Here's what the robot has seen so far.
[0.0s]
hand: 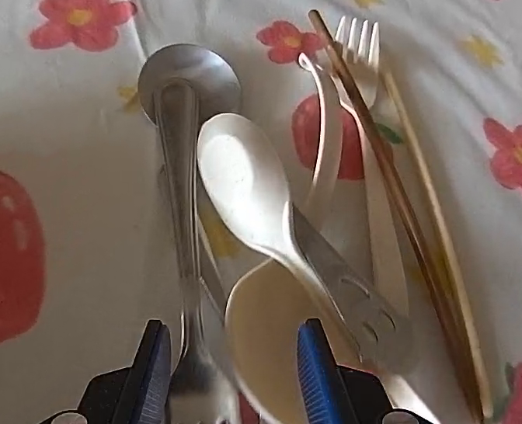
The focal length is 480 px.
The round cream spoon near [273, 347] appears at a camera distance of 13.1 cm.
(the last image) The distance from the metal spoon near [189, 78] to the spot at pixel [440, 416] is 16.8 cm.
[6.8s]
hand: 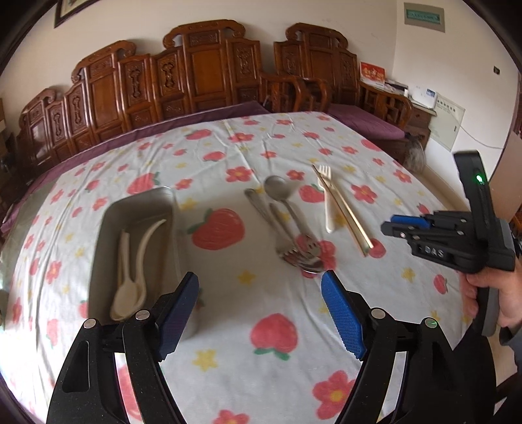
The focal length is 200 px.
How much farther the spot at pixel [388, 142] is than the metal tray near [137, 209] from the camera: 63.8 cm.
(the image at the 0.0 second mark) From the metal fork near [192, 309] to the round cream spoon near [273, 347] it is 4.1 cm.
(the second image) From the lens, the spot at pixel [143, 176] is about 39.1 cm away.
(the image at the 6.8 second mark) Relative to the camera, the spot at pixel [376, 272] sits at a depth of 23.2 cm.
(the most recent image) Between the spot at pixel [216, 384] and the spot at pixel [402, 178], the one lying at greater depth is the spot at pixel [402, 178].
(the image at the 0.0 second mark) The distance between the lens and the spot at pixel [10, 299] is 14.9 cm.
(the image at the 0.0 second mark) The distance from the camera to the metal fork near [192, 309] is 16.1 cm.
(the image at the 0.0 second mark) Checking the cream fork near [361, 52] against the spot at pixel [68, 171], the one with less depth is the spot at pixel [68, 171].
